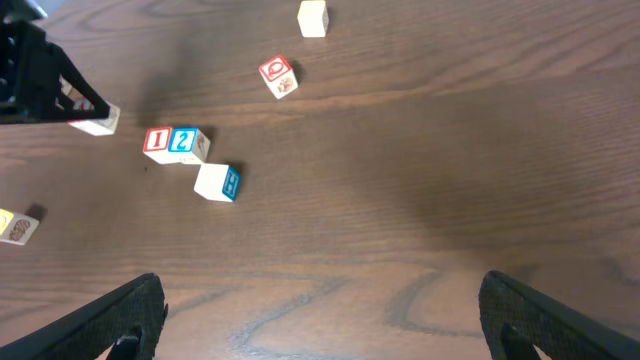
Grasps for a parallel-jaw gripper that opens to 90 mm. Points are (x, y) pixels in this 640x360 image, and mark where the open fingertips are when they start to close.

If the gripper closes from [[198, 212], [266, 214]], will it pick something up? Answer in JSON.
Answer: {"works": false, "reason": "slips"}

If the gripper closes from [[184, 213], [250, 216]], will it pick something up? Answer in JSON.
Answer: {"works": false, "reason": "misses"}

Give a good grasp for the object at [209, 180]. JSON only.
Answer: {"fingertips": [[210, 217], [231, 158]]}

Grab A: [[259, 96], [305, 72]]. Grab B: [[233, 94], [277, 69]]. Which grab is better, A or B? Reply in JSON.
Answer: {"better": "A", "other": "finger_hits_object"}

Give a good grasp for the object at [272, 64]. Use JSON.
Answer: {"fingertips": [[261, 93], [300, 71]]}

